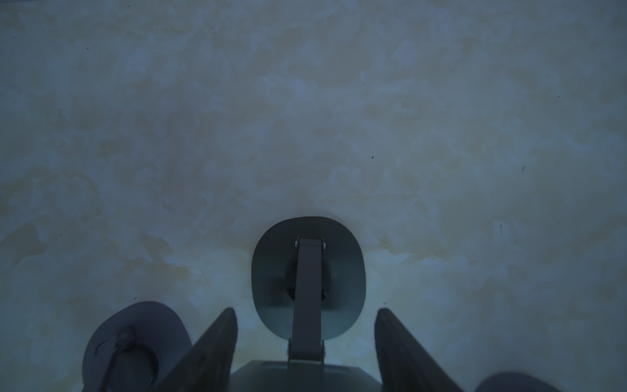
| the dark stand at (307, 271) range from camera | 13.2 cm. |
